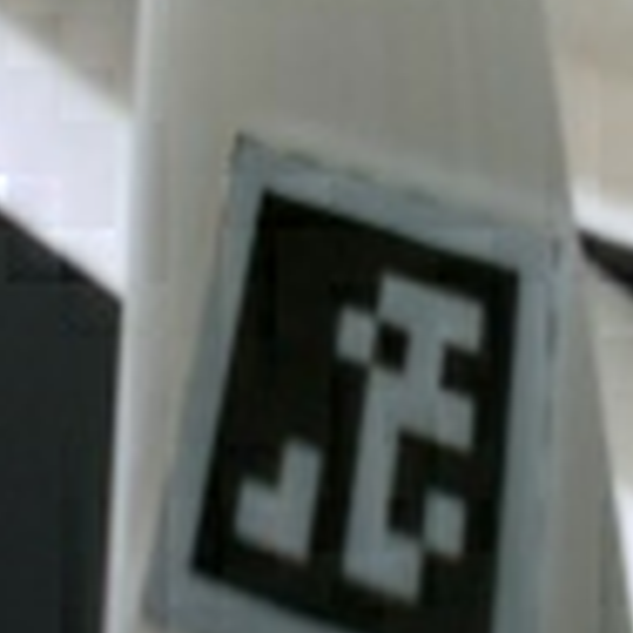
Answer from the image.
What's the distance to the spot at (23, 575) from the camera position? 250 millimeters
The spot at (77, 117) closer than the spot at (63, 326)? Yes
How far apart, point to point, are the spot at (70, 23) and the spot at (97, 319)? 60 millimeters
